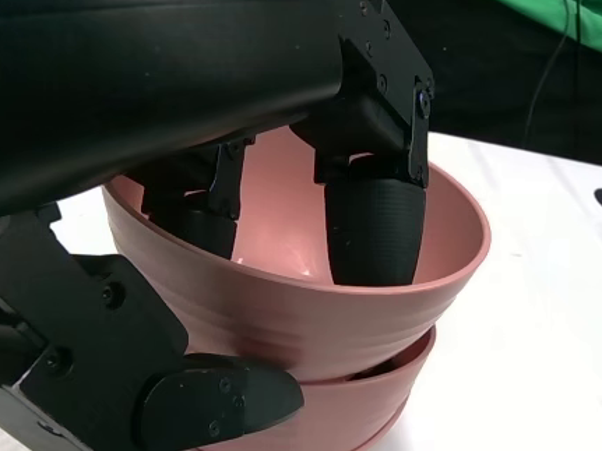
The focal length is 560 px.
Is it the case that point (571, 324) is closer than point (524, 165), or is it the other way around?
point (571, 324)

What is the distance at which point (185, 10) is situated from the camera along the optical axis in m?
0.07

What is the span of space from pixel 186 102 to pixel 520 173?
505 millimetres

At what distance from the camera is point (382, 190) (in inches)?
5.53

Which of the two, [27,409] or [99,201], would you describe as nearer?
[27,409]

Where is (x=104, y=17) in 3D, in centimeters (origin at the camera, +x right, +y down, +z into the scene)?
(-2.2, -2.3, 6.4)

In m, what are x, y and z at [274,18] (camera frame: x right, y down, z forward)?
(-0.004, -0.030, 0.081)

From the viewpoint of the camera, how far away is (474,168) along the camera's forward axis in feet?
1.68

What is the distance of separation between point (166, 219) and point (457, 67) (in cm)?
73.2

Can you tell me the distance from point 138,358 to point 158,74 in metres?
0.05

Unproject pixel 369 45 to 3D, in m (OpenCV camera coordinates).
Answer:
(0.014, -0.037, 0.114)

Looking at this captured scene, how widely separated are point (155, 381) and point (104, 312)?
0.02m

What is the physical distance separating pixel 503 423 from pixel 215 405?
8.67 inches

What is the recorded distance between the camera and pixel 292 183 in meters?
0.24

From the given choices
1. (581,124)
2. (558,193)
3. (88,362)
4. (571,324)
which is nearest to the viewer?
(88,362)

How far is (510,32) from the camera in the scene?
775 millimetres

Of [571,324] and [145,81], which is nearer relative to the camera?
[145,81]

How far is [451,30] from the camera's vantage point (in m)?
0.77

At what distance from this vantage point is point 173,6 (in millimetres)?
70

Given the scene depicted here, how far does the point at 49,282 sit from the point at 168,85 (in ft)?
0.11

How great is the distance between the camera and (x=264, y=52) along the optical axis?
79 millimetres

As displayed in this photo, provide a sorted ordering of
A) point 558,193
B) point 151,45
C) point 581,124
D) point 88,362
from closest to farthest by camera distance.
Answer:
point 151,45, point 88,362, point 558,193, point 581,124

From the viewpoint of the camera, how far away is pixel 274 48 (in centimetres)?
8.1
